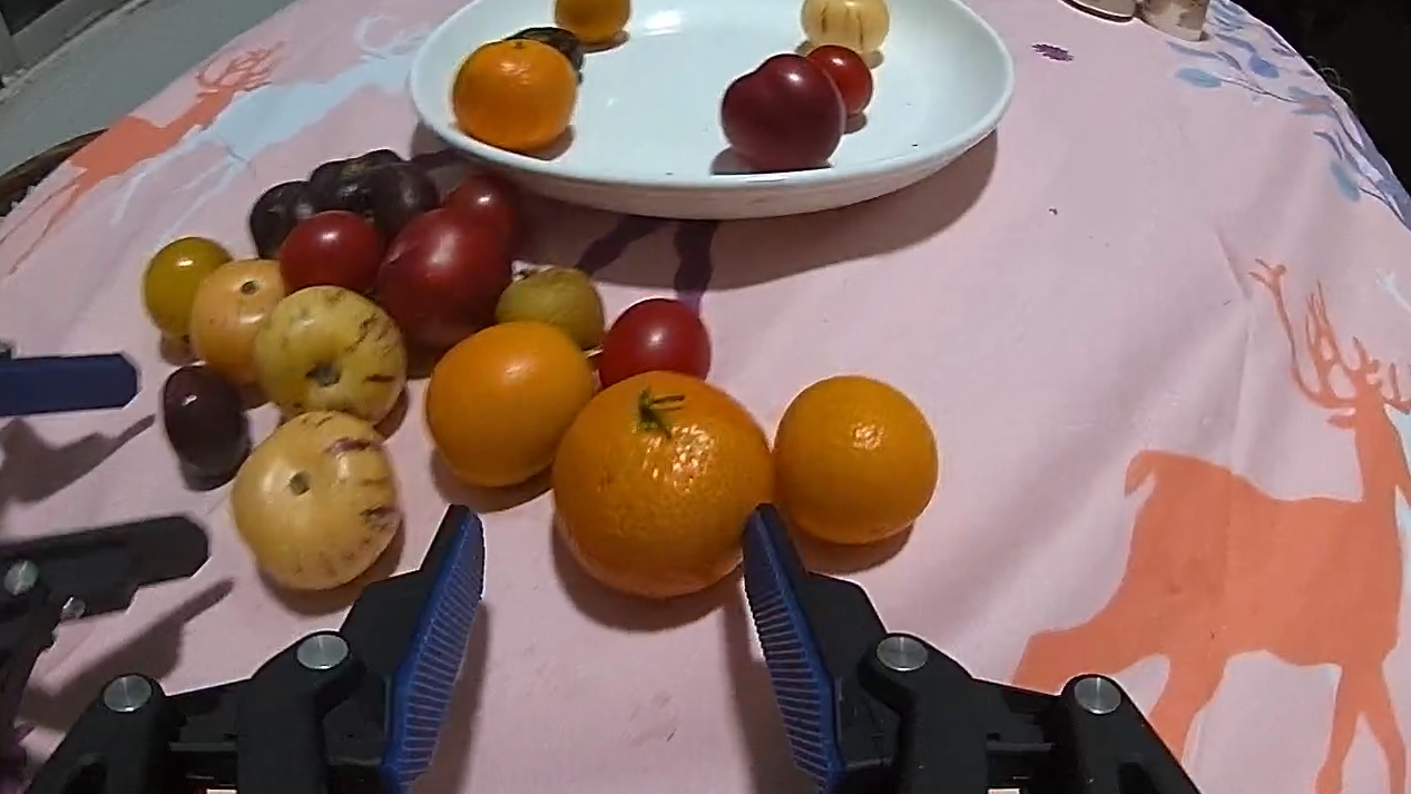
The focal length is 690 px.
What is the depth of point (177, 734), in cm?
6.2
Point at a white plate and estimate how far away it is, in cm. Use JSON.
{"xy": [713, 9], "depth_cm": 34.0}
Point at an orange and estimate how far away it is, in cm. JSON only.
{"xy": [664, 467], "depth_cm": 12.0}
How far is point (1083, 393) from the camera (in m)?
0.156
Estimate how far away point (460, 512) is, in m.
0.116
